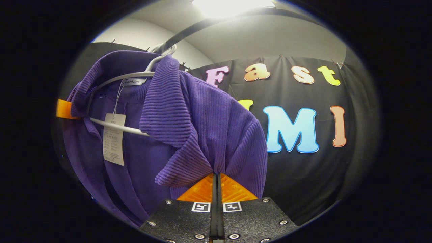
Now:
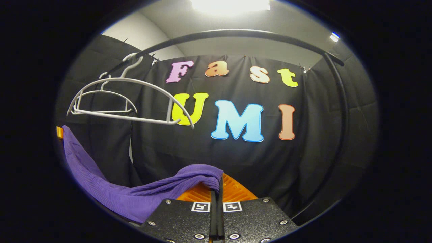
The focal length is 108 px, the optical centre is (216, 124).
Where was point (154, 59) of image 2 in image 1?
[185, 68]
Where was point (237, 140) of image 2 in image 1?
[291, 152]
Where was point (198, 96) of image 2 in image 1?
[242, 103]
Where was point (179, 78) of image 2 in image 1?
[216, 86]
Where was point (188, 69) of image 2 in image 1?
[225, 75]
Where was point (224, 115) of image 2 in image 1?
[276, 124]
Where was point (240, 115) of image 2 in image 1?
[293, 122]
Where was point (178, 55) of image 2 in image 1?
[209, 62]
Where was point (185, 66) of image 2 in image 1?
[221, 73]
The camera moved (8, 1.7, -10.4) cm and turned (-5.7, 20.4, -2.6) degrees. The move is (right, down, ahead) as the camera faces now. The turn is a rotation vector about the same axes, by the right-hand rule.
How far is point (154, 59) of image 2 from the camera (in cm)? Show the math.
Match in image 1: (185, 68)
Lens distortion: too large to triangulate
Depth by eye: about 113.5 cm
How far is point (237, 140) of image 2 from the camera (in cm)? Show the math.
Match in image 1: (291, 152)
Lens distortion: too large to triangulate
Depth by eye: about 73.1 cm
